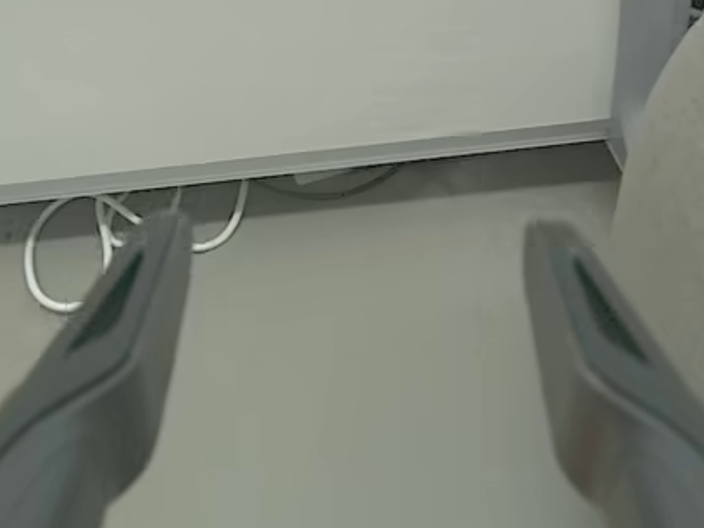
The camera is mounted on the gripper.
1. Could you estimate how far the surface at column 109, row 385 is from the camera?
I'd say 8.1 centimetres.
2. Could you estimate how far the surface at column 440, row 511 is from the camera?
I'd say 54.3 centimetres.
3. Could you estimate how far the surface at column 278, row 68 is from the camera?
I'd say 64.2 centimetres.
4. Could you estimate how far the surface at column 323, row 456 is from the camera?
I'd say 58.1 centimetres.
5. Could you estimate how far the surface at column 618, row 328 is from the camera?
I'd say 8.6 centimetres.
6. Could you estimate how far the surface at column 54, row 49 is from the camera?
I'd say 62.3 centimetres.
